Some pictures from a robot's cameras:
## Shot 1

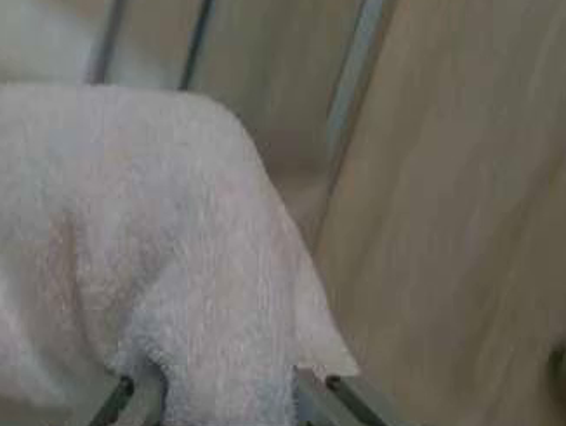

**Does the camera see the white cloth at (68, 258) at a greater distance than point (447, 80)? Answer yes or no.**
No

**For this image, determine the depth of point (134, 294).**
Approximately 16.9 centimetres

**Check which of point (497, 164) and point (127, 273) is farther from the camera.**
Point (497, 164)

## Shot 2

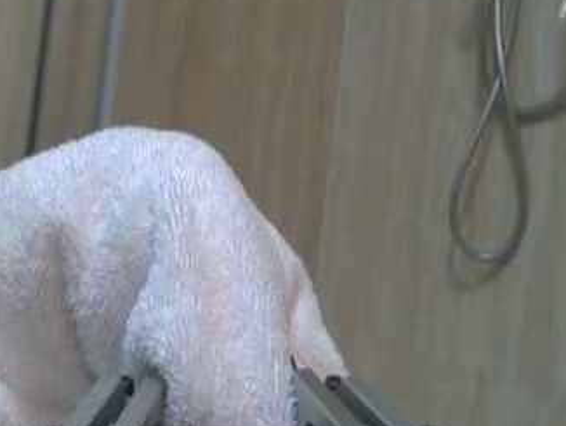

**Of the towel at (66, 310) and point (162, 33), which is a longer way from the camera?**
Point (162, 33)

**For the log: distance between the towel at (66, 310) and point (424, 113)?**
Approximately 112.2 centimetres

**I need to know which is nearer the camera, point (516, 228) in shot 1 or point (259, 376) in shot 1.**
Point (259, 376) in shot 1

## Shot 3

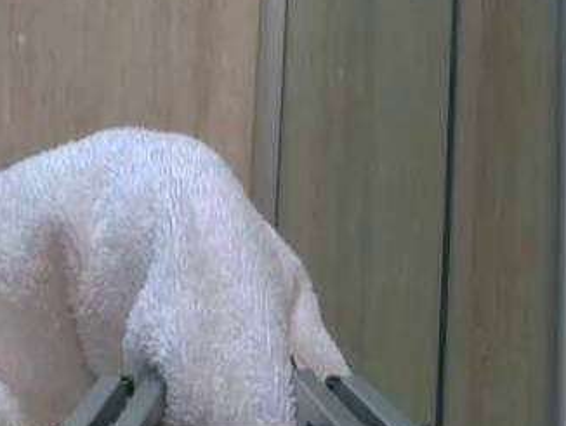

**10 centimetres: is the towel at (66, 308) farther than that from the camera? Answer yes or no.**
Yes

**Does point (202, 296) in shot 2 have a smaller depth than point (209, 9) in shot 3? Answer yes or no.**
Yes

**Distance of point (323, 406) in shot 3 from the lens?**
Approximately 15.1 centimetres

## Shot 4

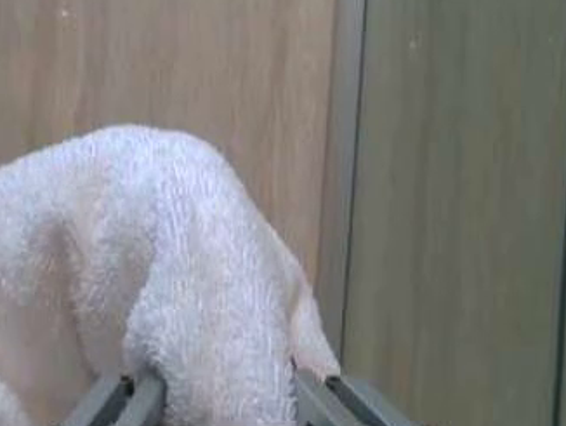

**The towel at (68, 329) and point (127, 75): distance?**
Approximately 61.3 centimetres

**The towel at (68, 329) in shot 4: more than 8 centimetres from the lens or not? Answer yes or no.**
Yes

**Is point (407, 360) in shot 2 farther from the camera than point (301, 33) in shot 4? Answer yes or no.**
Yes

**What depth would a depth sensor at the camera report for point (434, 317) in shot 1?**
Approximately 77.2 centimetres

